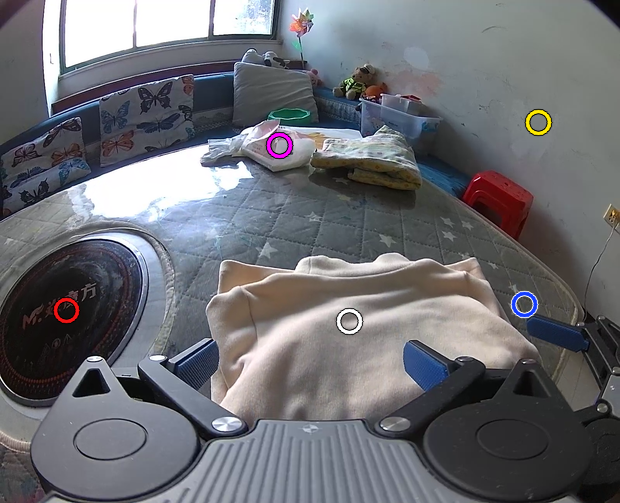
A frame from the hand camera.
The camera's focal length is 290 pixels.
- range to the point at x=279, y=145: 16.5 in
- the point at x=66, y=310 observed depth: 8.6 in
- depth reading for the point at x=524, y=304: 11.1 in
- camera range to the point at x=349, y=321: 8.5 in
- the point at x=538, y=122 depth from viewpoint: 36.7 in
